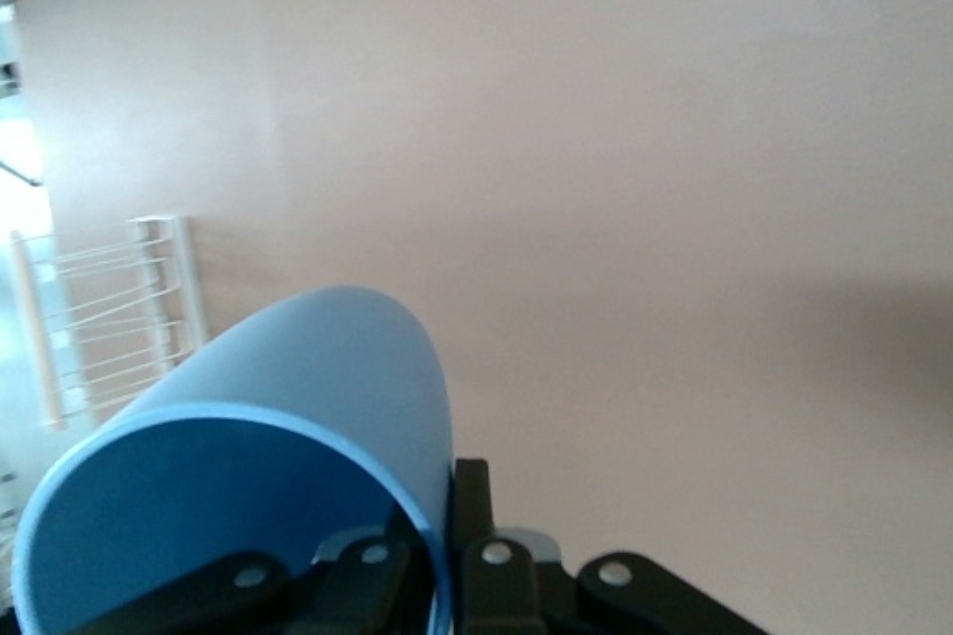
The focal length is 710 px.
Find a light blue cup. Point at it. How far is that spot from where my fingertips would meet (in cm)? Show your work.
Where the fingertips would meet: at (453, 502), depth ≈ 16.4 cm
Light blue cup: at (233, 462), depth ≈ 19.1 cm
Ahead = object depth − fingertip depth = 19.1 − 16.4 = 2.7 cm
Right of the fingertips ≈ -6.2 cm
Down from the fingertips ≈ -0.1 cm
Distance = √(ahead² + right² + down²) = √(2.7² + (-6.2)² + (-0.1)²) = 6.8 cm
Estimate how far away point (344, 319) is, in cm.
16.6
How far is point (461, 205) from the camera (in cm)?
57.7
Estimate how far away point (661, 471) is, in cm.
49.9
